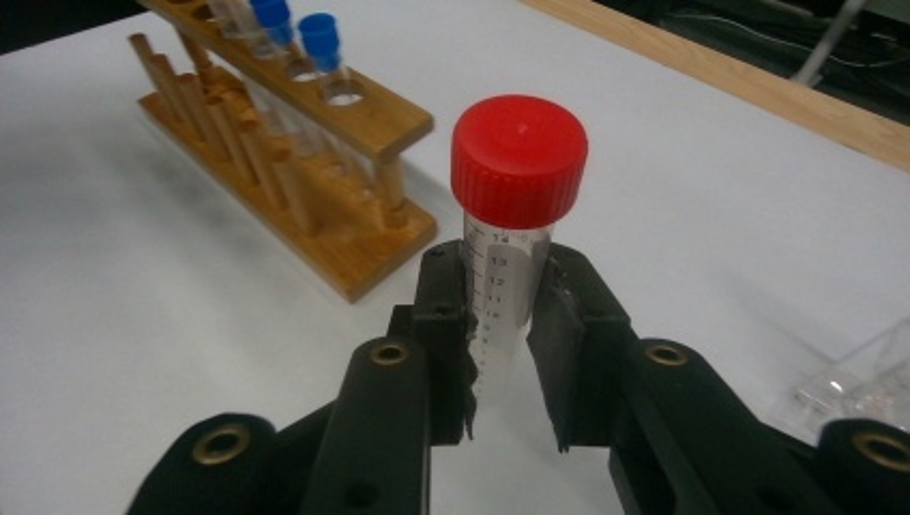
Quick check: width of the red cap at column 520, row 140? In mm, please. 15
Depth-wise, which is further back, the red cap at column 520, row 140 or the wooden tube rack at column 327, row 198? wooden tube rack
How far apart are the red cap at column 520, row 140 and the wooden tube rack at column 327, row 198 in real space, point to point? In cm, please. 23.8
